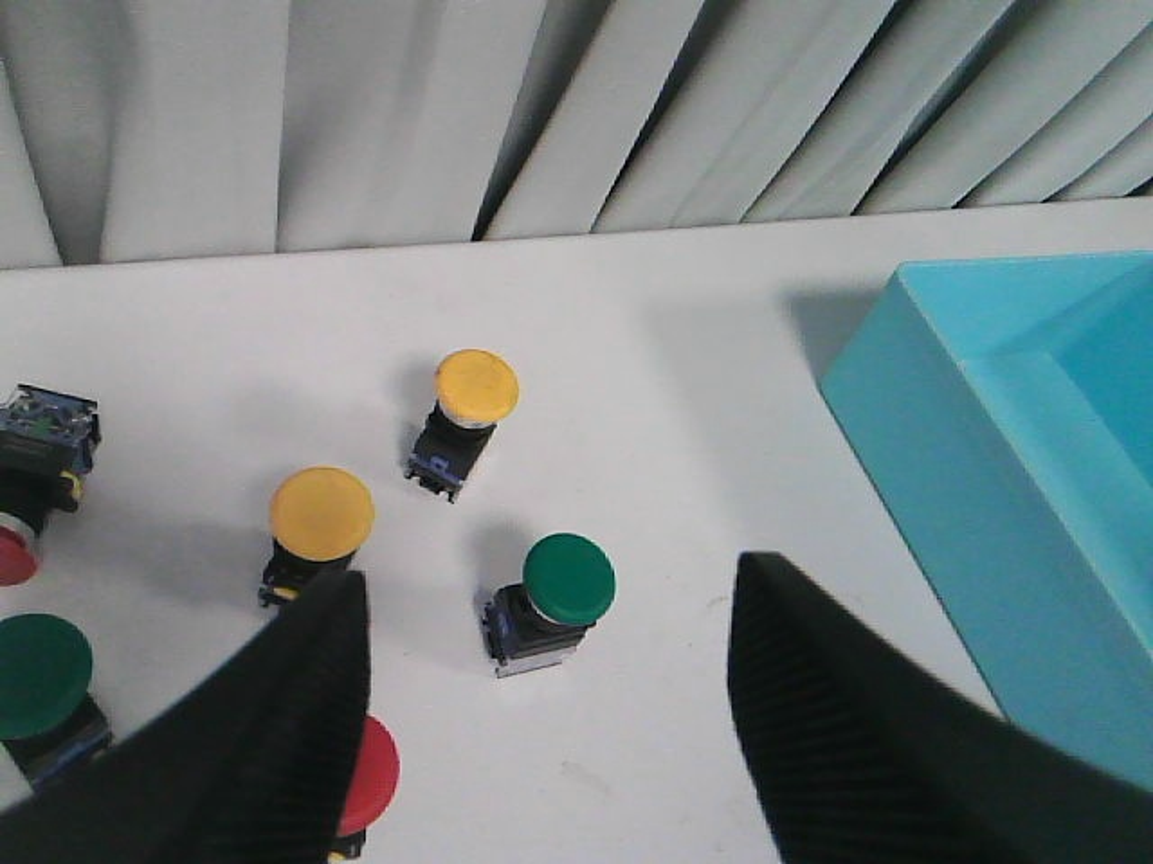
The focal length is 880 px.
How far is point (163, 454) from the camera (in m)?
0.413
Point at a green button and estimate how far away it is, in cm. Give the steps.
Position in the image: (570, 584)
Edge pixels: (526, 557), (611, 600)
Apparent size = √((611 - 526)² + (600 - 557)²) = 95 px
Physical size ≈ 3.7 cm
Distance = focal length · physical size / apparent size = 880 · 3.7 / 95 = 34.3 cm
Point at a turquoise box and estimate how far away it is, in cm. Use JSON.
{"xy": [1022, 562], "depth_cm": 43.4}
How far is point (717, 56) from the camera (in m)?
0.469
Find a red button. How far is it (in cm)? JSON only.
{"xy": [379, 760], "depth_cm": 29.6}
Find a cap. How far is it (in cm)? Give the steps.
Position in the image: (321, 512)
Edge pixels: (271, 513), (373, 513)
Apparent size = 373 - 271 = 102 px
Physical size ≈ 3.7 cm
Distance = focal length · physical size / apparent size = 880 · 3.7 / 102 = 31.9 cm
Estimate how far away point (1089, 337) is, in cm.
62.7
